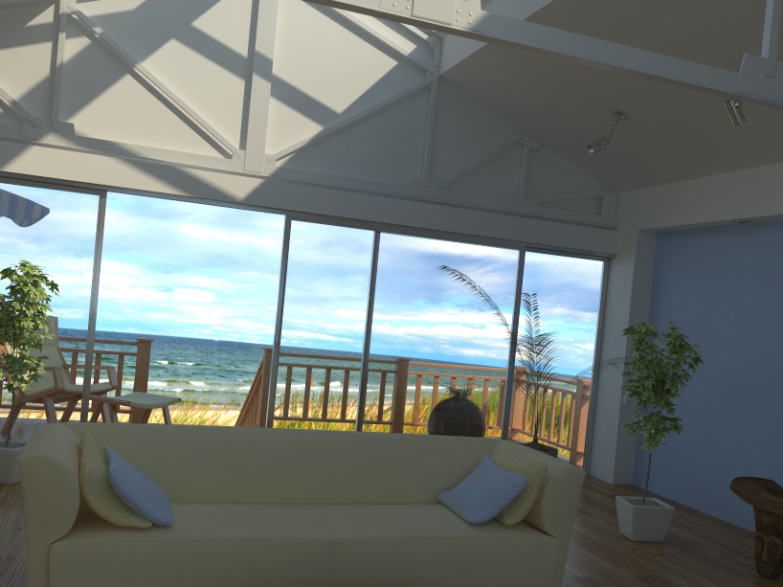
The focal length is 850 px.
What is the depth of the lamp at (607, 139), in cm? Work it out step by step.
Endpoints: (624, 113), (591, 154)
Physical span ≈ 38.2 cm
Span in pixels = √((624 - 591)² + (154 - 113)²) = 53 px
Distance from the camera = focal length · physical span / span in pixels = 850 · 38.2 / 53 = 612.6 cm
